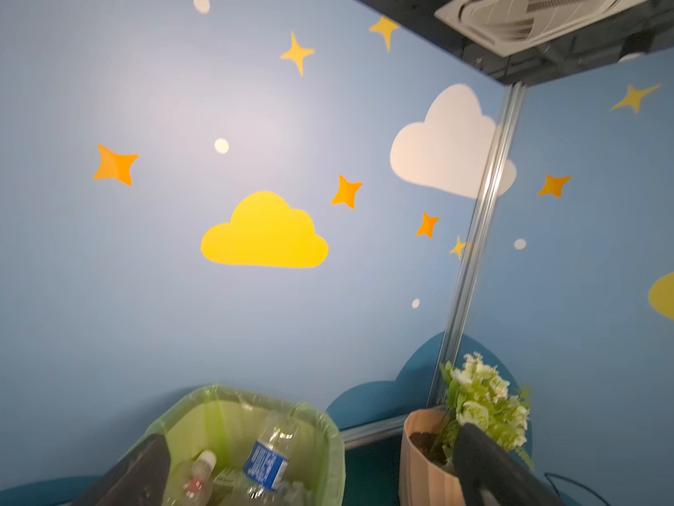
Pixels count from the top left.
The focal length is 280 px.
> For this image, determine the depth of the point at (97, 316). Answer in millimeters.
~388 mm.
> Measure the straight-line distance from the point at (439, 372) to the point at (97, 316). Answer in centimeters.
~85.9 cm.
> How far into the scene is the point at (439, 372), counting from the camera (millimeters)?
~865 mm.
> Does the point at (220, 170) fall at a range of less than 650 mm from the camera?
Yes.
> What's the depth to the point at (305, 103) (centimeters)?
~49.9 cm.
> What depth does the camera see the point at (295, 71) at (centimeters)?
~48.0 cm.
